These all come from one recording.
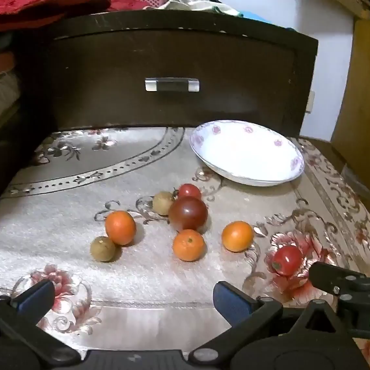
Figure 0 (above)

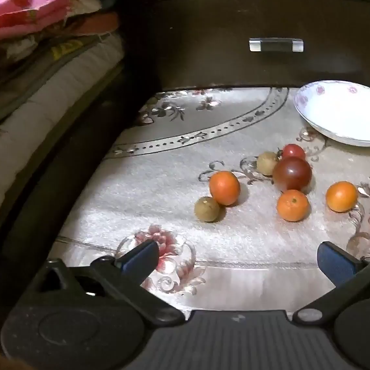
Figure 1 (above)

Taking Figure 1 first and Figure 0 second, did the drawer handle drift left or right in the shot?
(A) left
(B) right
A
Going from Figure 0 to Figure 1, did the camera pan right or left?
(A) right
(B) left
B
